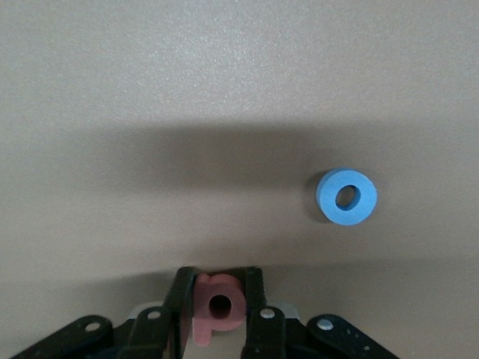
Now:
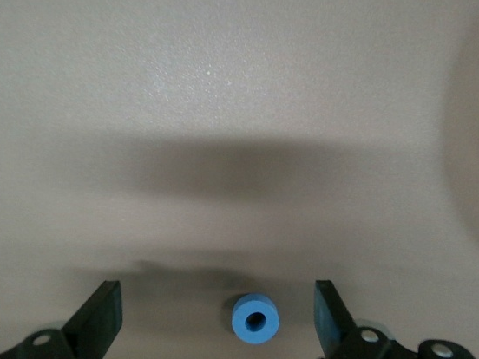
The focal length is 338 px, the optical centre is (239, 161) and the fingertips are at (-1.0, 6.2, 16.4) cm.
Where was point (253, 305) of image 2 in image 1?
[343, 177]
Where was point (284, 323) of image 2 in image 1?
[382, 194]
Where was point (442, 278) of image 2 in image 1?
out of view
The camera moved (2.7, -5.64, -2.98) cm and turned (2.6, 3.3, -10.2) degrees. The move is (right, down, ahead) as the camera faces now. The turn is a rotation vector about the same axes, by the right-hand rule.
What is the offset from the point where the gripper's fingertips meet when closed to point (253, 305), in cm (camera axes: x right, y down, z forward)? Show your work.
In image 1: (343, 177)
Lens distortion: small
Without the rotation = (343, 177) rotated by (-2.6, -3.3, 10.2) degrees = (317, 208)
Disparity in y = 208 - 305 = -97 px
Pixels from centre = 208 - 161 = 47 px
Depth = (focal length × move down - pixels from centre × move ahead) / disparity = (338 × (-5.64) - 47 × (-2.98)) / (-97) = (-1906.32 - (-140.06)) / (-97) = -1766.26 / (-97) = 18.2 cm
Right of the camera = (x - centre x) × depth / focal length = (253 - 239) × 18.2 / 338 = 0.8 cm
Down from the camera = (y - centre y) × depth / focal length = (305 - 161) × 18.2 / 338 = 7.8 cm
From the fingertips = (right, down, depth) - fingertips = (0.8, 7.8, 18.2) - (-1.0, 6.2, 16.4) = (1.8, 1.6, 1.8) cm
Is that point where the fingertips would close? no
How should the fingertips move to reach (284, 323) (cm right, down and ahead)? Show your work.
In image 1: (382, 194)
Lens distortion: small
Without the rotation = (382, 194) rotated by (-2.6, -3.3, 10.2) degrees = (351, 231)
Disparity in y = 231 - 323 = -92 px
Pixels from centre = 231 - 161 = 70 px
Depth = (focal length × move down - pixels from centre × move ahead) / disparity = (338 × (-5.64) - 70 × (-2.98)) / (-92) = (-1906.32 - (-208.6)) / (-92) = -1697.72 / (-92) = 18.5 cm
Right of the camera = (x - centre x) × depth / focal length = (284 - 239) × 18.5 / 338 = 2.5 cm
Down from the camera = (y - centre y) × depth / focal length = (323 - 161) × 18.5 / 338 = 8.9 cm
From the fingertips = (right, down, depth) - fingertips = (2.5, 8.9, 18.5) - (-1.0, 6.2, 16.4) = (3.5, 2.7, 2.1) cm
Is that point where the fingertips would close? no
